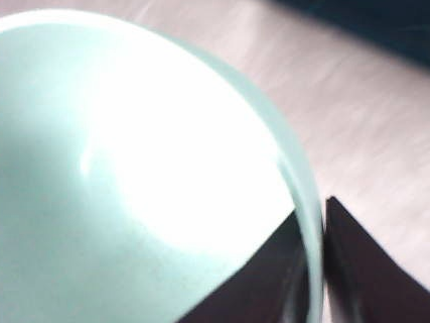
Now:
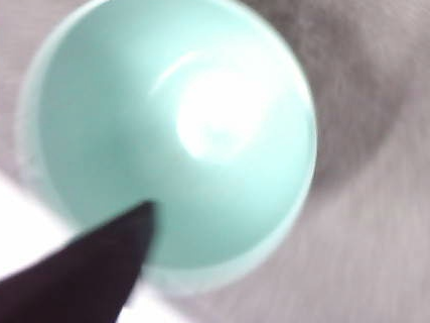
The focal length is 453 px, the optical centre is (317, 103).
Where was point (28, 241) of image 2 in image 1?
out of view
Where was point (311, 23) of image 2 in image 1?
hidden
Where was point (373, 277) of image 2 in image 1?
out of view
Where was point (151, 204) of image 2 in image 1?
on the gripper
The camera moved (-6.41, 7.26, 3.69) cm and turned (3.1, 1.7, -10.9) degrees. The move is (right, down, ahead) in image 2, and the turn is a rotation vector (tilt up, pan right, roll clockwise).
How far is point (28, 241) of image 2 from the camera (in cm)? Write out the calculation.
Same point in image 1: out of view, so can't triangulate
Depth ≈ 25.8 cm
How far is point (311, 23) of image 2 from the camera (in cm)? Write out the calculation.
Same point in image 1: hidden, so can't triangulate
Depth ≈ 21.8 cm
